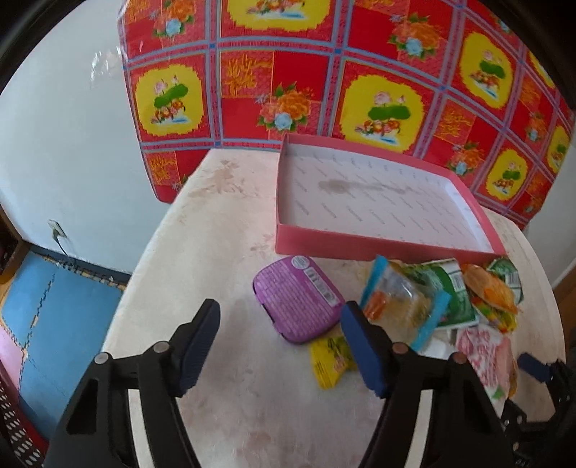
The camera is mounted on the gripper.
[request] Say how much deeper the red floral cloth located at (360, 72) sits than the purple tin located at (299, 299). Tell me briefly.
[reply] Close to 56 mm.
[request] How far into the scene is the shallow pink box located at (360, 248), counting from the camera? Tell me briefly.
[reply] Looks like 159 mm.
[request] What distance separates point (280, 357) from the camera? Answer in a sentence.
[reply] Its depth is about 122 mm.
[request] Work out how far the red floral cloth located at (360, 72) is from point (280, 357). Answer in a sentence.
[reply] They're about 295 mm apart.
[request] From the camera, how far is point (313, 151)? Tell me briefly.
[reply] Depth: 269 mm.
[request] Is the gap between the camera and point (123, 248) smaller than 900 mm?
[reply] yes
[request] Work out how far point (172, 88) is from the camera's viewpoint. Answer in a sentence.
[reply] I'd estimate 212 mm.
